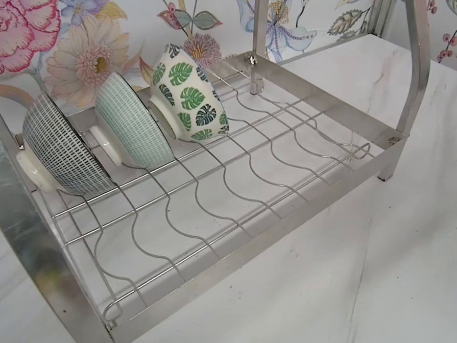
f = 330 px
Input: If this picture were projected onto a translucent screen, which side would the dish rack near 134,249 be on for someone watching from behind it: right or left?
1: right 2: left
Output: 1
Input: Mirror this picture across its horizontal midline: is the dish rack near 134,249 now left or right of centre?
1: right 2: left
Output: 2
